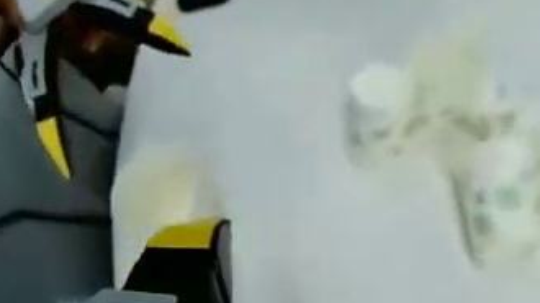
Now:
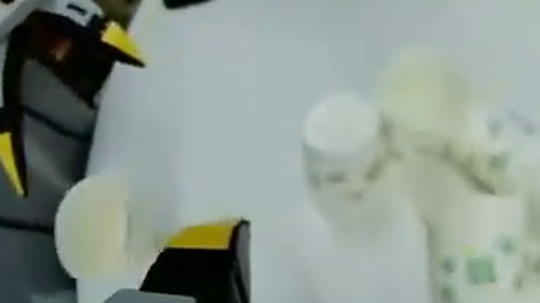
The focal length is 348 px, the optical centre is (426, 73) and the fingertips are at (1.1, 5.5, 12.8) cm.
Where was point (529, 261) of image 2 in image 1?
out of view
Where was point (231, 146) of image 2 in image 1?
[266, 126]
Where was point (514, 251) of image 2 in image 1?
[531, 184]
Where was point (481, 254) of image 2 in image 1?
[507, 186]
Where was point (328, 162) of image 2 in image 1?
[375, 120]
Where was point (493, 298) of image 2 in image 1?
[519, 221]
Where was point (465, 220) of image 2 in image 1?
[491, 164]
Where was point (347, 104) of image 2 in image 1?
[386, 73]
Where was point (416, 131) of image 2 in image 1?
[439, 98]
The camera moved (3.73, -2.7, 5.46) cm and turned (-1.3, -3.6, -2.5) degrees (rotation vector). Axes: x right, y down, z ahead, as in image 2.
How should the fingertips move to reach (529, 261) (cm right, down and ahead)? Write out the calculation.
Match in image 1: out of view, so can't triangulate
Depth by eye ≈ 18.9 cm
Right of the camera ≈ 6.5 cm
Down from the camera ≈ 11.8 cm
From the fingertips = (right, down, depth) - fingertips = (6.5, 11.8, 18.9) - (1.1, 5.5, 12.8) = (5.4, 6.3, 6.1) cm
Between the fingers? no
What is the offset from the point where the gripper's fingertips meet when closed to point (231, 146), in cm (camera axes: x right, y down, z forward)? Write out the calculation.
Match in image 1: (266, 126)
Lens distortion: too large to triangulate
Depth by eye ≈ 27.7 cm
Right of the camera ≈ -17.8 cm
Down from the camera ≈ 6.6 cm
From the fingertips = (right, down, depth) - fingertips = (-17.8, 6.6, 27.7) - (1.1, 5.5, 12.8) = (-18.9, 1.1, 14.9) cm
Between the fingers? no
